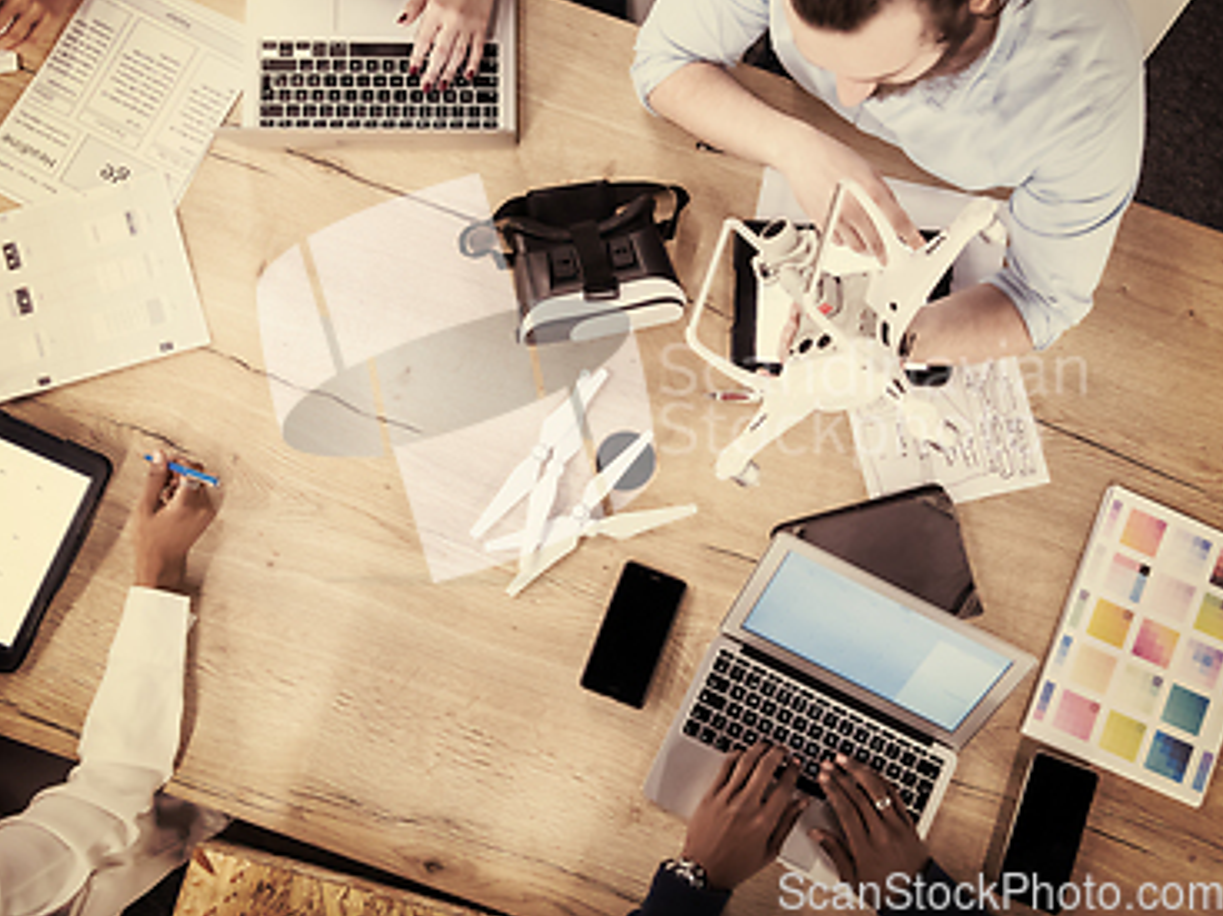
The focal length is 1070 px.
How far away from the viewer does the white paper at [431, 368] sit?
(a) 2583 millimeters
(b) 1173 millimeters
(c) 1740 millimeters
b
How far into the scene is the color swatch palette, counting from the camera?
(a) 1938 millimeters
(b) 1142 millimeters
b
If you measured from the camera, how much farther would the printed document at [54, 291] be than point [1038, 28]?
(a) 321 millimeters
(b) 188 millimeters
b
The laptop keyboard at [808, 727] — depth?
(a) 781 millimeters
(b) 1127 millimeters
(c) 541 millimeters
b
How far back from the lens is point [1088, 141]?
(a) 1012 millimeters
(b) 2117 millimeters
a
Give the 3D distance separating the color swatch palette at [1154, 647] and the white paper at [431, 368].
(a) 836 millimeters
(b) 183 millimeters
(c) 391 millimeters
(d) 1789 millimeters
a
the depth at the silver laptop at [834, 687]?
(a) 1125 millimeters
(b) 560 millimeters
a
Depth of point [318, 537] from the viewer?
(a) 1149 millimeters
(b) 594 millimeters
a
